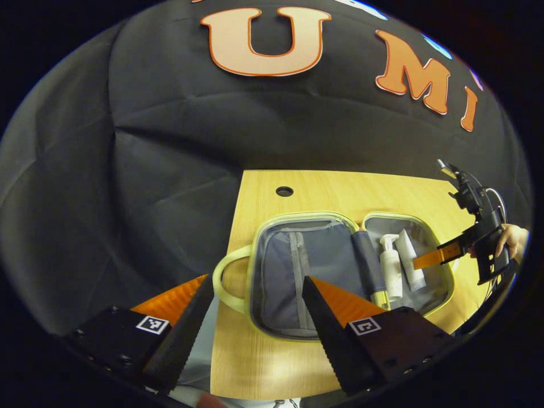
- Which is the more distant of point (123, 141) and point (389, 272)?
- point (123, 141)
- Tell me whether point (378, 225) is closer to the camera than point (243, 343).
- nope
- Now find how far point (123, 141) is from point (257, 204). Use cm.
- 55.6 cm
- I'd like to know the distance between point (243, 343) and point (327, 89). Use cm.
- 71.0 cm
